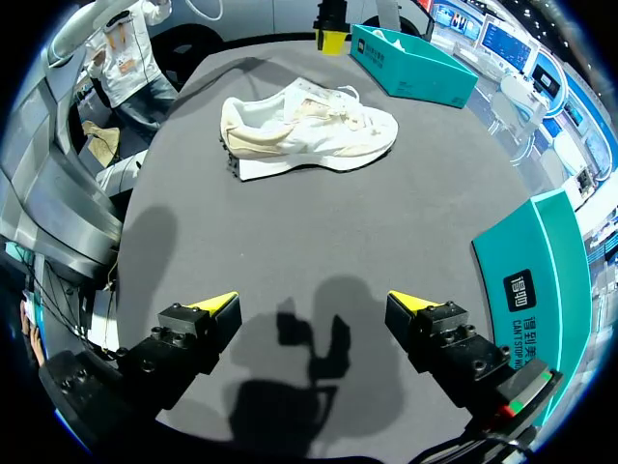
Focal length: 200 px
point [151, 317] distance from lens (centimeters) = 20
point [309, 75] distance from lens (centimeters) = 47
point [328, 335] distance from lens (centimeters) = 21
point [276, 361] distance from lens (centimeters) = 20
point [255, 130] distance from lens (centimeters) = 24
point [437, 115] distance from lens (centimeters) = 42
